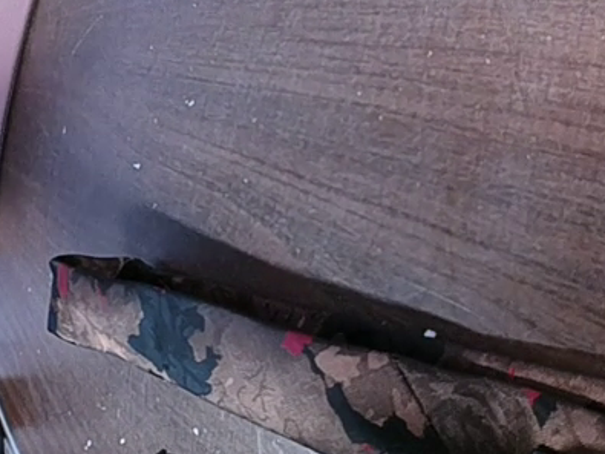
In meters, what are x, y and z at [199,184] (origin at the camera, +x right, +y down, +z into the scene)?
(-0.038, -0.015, 0.188)

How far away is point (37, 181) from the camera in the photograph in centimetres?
35.0

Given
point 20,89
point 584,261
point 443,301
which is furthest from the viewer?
point 20,89

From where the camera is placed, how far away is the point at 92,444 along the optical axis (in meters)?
0.261

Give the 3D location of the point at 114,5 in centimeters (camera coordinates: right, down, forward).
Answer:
(-11.2, -12.7, 27.1)

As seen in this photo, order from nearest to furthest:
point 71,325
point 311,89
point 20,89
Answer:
1. point 311,89
2. point 71,325
3. point 20,89

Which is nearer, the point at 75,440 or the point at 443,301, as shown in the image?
the point at 443,301

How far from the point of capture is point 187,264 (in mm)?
191

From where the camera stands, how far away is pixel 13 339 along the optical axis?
0.393 metres

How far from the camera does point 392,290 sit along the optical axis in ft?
0.410

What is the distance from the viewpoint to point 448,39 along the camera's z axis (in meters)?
0.116

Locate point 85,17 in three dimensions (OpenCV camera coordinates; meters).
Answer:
(-0.148, -0.137, 0.309)

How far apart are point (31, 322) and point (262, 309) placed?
0.898 feet

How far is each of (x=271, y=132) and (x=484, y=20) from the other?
0.246 ft

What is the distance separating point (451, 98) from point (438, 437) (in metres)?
0.075

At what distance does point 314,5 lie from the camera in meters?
0.150

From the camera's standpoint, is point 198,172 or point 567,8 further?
point 198,172

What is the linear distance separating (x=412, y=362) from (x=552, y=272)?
0.035 metres

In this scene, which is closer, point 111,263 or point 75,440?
point 111,263

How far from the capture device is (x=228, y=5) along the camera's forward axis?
0.603 feet

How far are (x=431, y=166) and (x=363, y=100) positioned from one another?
29 millimetres

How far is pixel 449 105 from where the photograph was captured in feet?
0.379

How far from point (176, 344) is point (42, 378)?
0.243 metres
